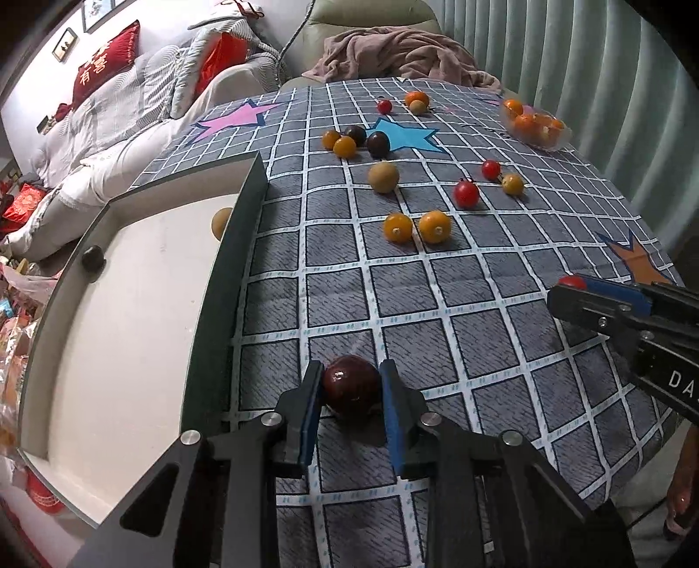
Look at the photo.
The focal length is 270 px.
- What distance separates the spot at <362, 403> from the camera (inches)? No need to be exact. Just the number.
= 4
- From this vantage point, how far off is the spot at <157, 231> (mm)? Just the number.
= 202
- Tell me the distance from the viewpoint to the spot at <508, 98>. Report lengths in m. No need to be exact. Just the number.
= 0.67
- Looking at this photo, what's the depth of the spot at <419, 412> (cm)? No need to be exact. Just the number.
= 8
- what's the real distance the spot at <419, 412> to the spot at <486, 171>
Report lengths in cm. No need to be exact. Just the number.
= 24
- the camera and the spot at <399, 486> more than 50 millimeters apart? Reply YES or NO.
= YES
